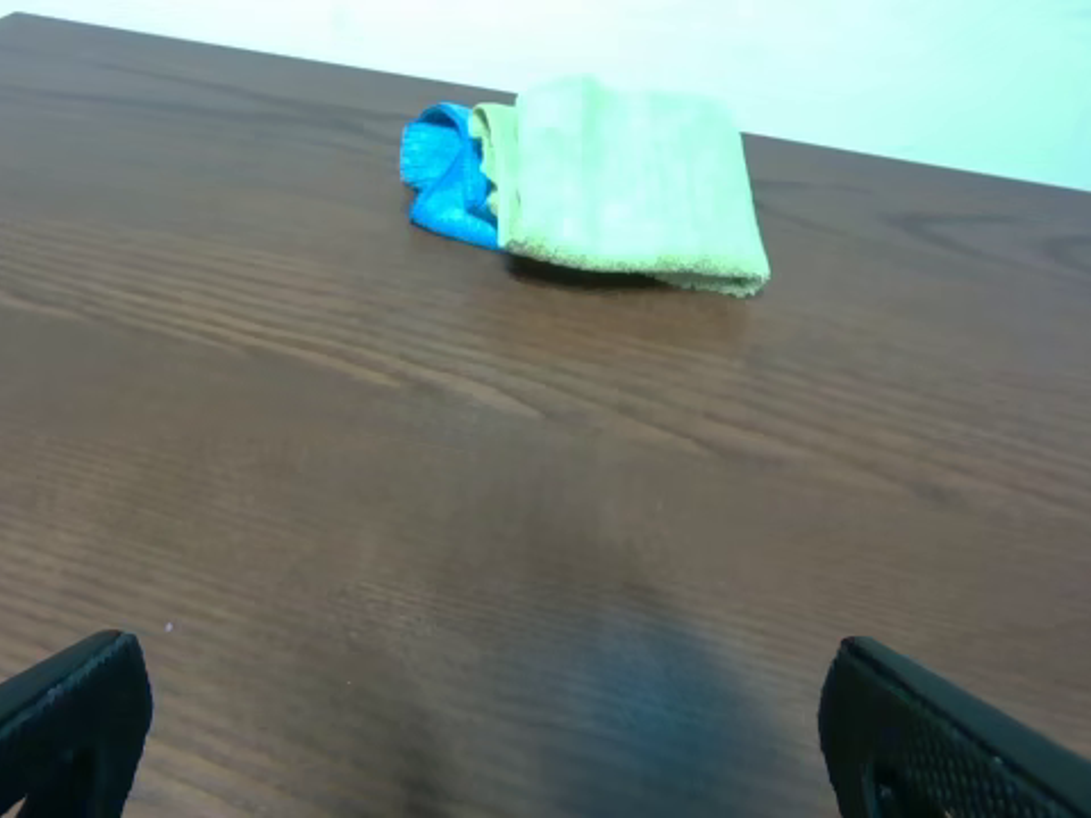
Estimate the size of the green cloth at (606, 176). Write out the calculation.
Real size ≈ 14.4 cm
Edges: (486, 156), (750, 201)
Apparent size = √((750 − 486)² + (201 − 156)²) = 268 px
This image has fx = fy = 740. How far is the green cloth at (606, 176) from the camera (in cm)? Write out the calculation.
Depth = focal length × real size ÷ apparent size = 740 × 14.4 ÷ 268 = 39.8 cm
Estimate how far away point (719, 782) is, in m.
0.222
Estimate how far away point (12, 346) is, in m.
0.338
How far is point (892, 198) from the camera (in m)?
0.504
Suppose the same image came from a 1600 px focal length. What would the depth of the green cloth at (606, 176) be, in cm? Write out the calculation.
Depth = focal length × real size ÷ apparent size = 1600 × 14.4 ÷ 268 = 86.0 cm
